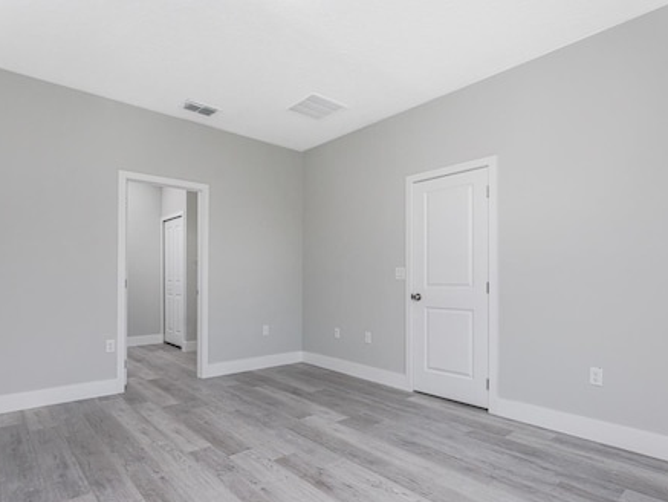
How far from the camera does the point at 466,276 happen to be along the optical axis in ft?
11.9

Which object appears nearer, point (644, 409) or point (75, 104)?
point (644, 409)

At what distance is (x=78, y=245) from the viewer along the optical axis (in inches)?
147

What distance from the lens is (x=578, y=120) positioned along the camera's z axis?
3.00 meters

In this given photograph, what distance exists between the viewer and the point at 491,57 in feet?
10.6

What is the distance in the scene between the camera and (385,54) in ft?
10.5

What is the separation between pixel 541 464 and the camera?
239cm

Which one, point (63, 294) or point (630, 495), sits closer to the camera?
point (630, 495)

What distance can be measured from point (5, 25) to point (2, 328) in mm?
2238

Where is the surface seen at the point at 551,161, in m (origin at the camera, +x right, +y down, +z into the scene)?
(1.63, -0.66, 3.13)

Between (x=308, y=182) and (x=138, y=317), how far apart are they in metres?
3.72

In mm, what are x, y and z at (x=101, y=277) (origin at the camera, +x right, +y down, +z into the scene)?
(-2173, 263, 3842)

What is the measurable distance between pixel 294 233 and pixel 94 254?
2363 mm

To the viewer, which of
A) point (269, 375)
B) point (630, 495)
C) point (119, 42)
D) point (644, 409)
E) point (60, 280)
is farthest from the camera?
point (269, 375)

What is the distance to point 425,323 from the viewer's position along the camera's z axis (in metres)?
3.96

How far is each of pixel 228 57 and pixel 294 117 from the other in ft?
4.03

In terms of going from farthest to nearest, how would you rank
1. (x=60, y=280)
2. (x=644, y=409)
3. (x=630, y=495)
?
(x=60, y=280)
(x=644, y=409)
(x=630, y=495)

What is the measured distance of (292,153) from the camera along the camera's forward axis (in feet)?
18.0

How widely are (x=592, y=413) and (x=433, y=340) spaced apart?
140 centimetres

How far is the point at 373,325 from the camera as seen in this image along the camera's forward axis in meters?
4.47

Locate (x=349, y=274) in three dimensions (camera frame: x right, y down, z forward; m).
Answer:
(0.18, 0.29, 4.80)

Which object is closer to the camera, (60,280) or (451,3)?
(451,3)

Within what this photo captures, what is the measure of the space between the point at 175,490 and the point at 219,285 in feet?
9.23
